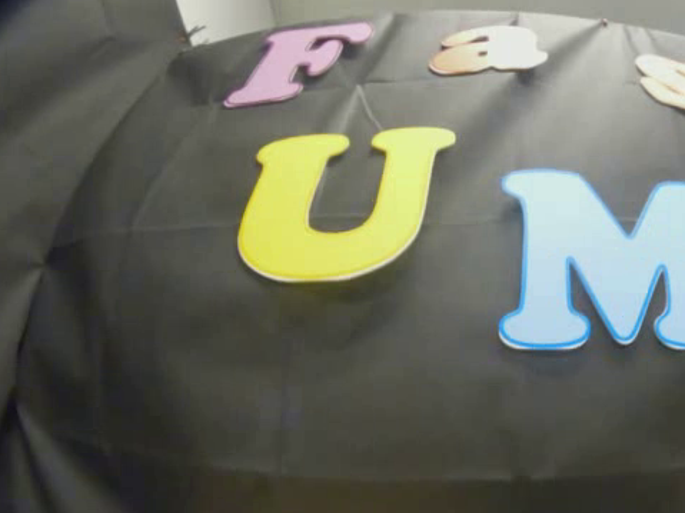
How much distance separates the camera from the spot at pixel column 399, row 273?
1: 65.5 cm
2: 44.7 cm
1
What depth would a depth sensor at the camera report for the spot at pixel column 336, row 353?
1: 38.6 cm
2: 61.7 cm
2
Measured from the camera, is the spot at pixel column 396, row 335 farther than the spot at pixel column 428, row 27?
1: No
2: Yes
1
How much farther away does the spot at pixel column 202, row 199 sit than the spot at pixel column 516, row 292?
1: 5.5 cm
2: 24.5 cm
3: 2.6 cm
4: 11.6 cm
2
